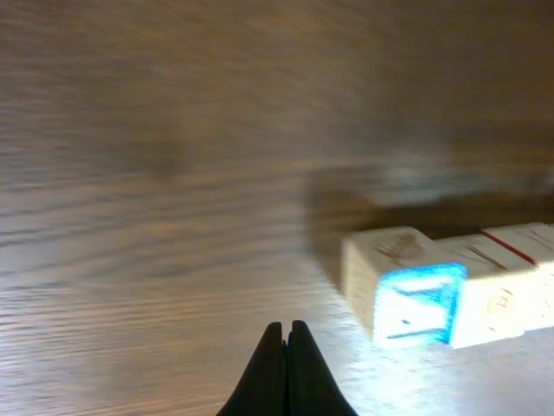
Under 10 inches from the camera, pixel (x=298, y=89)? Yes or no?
Yes.
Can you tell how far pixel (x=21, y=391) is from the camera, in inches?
5.5 inches.
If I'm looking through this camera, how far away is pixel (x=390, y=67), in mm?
125 millimeters.
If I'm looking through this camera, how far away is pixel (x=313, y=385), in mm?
63 millimeters.
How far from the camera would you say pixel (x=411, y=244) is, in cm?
13.6 centimeters.
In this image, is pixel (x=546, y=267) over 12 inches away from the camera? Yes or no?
No.
